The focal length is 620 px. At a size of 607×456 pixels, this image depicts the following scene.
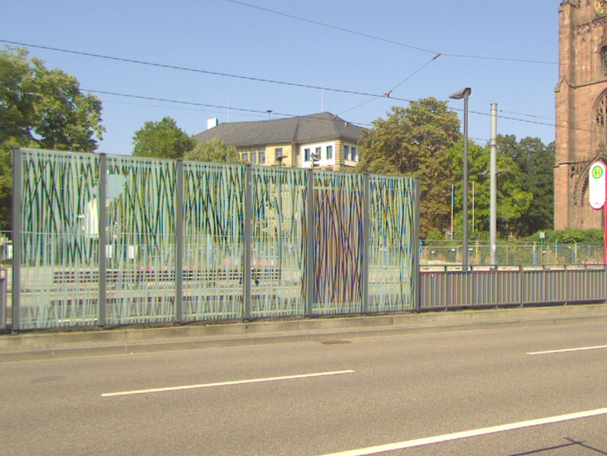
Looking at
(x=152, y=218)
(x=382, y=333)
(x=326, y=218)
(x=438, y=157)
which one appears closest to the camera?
(x=152, y=218)

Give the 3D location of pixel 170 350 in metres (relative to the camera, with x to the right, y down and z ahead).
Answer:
(-1.98, 1.77, 9.49)

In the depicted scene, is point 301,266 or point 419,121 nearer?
point 301,266

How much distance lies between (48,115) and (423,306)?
198 ft

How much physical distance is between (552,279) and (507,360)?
701 cm

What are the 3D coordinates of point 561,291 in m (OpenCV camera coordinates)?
(6.13, 1.44, 14.37)

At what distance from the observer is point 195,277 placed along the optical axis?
10658 mm

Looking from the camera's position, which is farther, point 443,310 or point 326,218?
point 443,310

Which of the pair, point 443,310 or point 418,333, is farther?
point 443,310

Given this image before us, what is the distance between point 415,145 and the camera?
70750mm

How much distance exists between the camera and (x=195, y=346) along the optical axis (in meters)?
9.72

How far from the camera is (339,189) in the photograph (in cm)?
1205

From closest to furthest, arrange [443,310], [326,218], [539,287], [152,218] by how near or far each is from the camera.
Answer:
[152,218] < [326,218] < [443,310] < [539,287]

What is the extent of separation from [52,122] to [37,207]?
5896cm

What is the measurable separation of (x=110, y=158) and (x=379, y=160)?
62.7 metres

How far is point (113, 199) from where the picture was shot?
10168mm

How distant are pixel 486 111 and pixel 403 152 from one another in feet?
149

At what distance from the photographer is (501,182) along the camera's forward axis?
220ft

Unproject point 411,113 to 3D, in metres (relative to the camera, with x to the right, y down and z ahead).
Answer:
(12.78, -12.85, 72.46)

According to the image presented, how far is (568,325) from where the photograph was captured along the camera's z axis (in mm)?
11808

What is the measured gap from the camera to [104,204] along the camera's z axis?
10103 mm

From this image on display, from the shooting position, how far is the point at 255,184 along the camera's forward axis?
36.7ft

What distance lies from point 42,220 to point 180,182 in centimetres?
215
